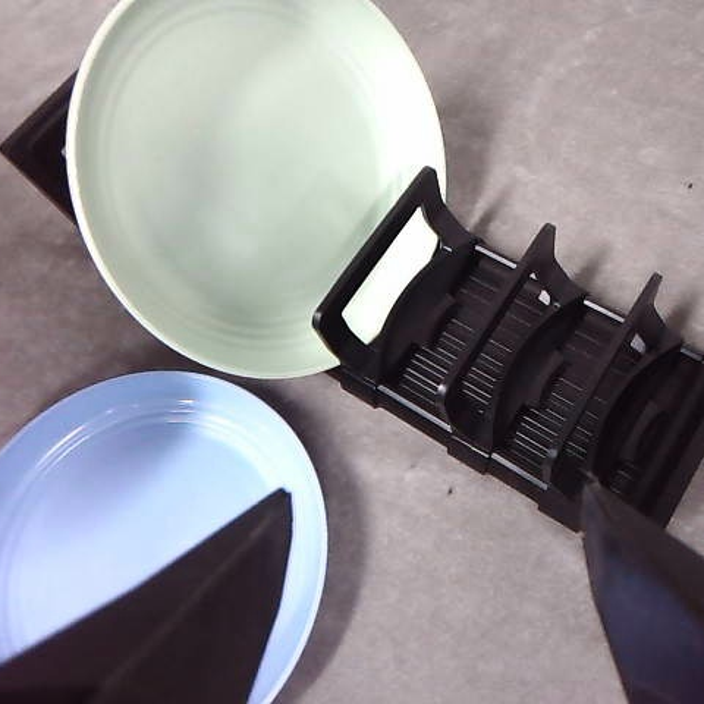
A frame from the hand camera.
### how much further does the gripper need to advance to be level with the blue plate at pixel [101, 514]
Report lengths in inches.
Approx. 7.9 inches.

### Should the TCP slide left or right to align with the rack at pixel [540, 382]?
Right, as far as I can tell.

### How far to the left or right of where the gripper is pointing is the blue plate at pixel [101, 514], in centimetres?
18.0 centimetres left, approximately.

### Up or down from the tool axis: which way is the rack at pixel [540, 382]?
Move down.

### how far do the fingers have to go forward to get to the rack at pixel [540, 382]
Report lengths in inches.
It's 8.7 inches.

